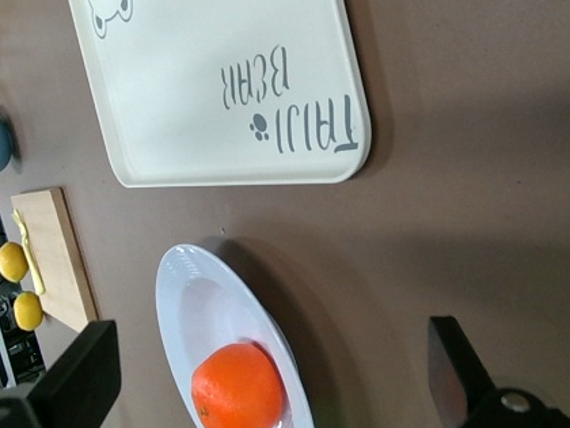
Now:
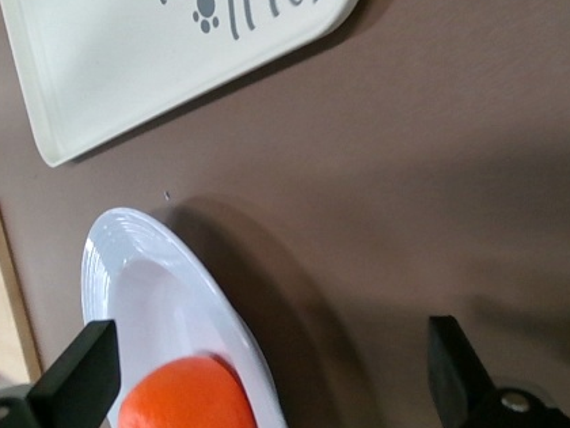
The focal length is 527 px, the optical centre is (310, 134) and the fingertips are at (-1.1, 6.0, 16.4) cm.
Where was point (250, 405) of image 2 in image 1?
[280, 376]
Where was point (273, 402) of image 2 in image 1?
[296, 376]
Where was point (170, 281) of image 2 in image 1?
[223, 293]
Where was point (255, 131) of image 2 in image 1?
[291, 210]
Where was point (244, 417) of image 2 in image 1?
[277, 385]
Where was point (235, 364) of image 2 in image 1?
[269, 349]
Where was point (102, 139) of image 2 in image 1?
[172, 183]
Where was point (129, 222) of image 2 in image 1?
[200, 256]
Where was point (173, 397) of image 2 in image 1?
[229, 371]
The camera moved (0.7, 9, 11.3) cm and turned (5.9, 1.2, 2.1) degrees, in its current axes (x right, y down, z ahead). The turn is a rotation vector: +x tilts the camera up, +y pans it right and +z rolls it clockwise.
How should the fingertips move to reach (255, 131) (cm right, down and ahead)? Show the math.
Same point in image 1: (291, 210)
Lens distortion: small
Corrected for the turn = (291, 210) rotated by (-5.9, -1.2, -2.1) degrees = (283, 267)
Shift in y = 267 − 131 = 136 px
Pixels from centre = 267 − 134 = 133 px
Depth = (focal length × move down − pixels from centre × move ahead) ÷ shift = (527 × 9 − 133 × 11.3) ÷ 136 = (4743 − 1502.9) ÷ 136 = 3240.1 ÷ 136 = 23.8 cm
Right of the camera = (x − centre x) × depth ÷ focal length = (255 − 310) × 23.8 ÷ 527 = -2.5 cm
Down from the camera = (y − centre y) × depth ÷ focal length = (131 − 134) × 23.8 ÷ 527 = -0.1 cm
From the fingertips = (right, down, depth) − fingertips = (-2.5, -0.1, 23.8) − (-1.1, 6.0, 16.4) = (-1.4, -6.1, 7.4) cm
Between the fingers? no
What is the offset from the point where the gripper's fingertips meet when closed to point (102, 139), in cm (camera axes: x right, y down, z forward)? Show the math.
Same point in image 1: (172, 183)
Lens distortion: small
Corrected for the turn = (172, 183) rotated by (-5.9, -1.2, -2.1) degrees = (161, 244)
Shift in y = 244 − 139 = 105 px
Pixels from centre = 244 − 134 = 110 px
Depth = (focal length × move down − pixels from centre × move ahead) ÷ shift = (527 × 9 − 110 × 11.3) ÷ 105 = (4743 − 1243) ÷ 105 = 3500 ÷ 105 = 33.3 cm
Right of the camera = (x − centre x) × depth ÷ focal length = (102 − 310) × 33.3 ÷ 527 = -13.1 cm
Down from the camera = (y − centre y) × depth ÷ focal length = (139 − 134) × 33.3 ÷ 527 = 0.3 cm
From the fingertips = (right, down, depth) − fingertips = (-13.1, 0.3, 33.3) − (-1.1, 6.0, 16.4) = (-12.0, -5.7, 16.9) cm
Between the fingers? no
